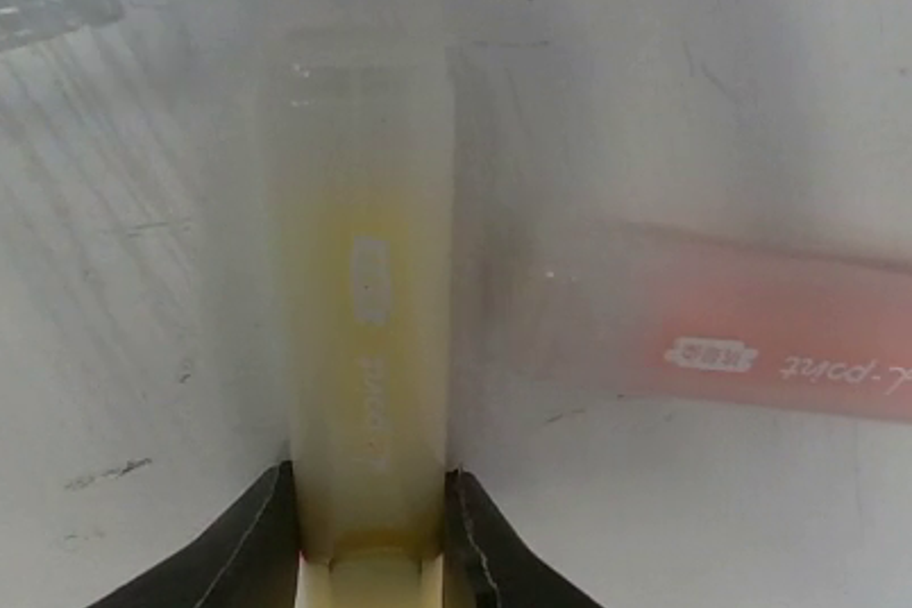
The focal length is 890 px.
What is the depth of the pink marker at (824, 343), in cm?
13.9
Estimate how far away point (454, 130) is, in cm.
11.2
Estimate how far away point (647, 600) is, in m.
0.171
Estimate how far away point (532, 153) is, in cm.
11.5
